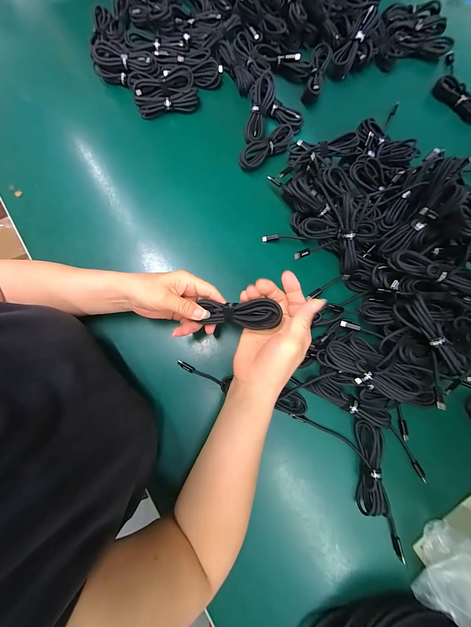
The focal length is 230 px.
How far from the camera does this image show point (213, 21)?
0.442 metres

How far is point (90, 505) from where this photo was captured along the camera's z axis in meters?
0.172

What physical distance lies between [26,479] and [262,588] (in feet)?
1.273

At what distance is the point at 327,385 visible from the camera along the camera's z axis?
12.66 inches

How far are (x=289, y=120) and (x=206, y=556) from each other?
2.032 feet

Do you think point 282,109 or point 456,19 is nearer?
point 282,109

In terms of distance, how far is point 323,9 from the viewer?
0.426 m

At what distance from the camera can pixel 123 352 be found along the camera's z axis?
353 millimetres

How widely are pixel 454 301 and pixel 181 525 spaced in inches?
16.65

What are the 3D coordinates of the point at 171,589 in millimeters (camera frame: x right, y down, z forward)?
(-53, 226, 187)

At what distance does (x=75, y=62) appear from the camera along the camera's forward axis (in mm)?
705

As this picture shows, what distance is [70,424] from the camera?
0.194 metres

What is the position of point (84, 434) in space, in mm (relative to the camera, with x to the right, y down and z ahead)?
(-129, 104, 196)

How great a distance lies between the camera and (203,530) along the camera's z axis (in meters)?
0.231

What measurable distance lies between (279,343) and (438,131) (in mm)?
566

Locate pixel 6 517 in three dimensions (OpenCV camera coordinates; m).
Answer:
(-0.134, 0.119, 0.133)

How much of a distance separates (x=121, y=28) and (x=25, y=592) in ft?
2.524

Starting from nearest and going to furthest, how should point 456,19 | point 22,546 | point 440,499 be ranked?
point 22,546
point 440,499
point 456,19

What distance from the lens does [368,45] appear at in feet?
1.389

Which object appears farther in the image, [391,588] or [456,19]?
[456,19]

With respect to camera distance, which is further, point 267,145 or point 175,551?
point 267,145

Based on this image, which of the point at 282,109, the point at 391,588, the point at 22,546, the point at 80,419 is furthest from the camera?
the point at 282,109

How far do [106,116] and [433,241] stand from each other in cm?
104.8
